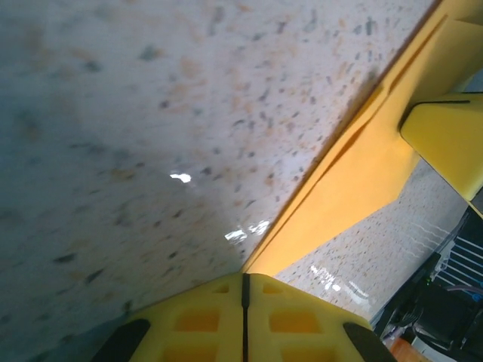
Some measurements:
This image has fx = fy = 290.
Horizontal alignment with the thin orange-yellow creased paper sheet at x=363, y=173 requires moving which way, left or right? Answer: Right
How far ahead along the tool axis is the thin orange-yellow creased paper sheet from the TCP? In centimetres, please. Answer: 4.5cm
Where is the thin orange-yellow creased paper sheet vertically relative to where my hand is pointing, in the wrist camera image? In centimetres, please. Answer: 2.0cm up
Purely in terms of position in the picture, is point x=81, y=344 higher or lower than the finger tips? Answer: Lower
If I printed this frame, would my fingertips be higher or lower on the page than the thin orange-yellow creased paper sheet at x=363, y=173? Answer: Lower
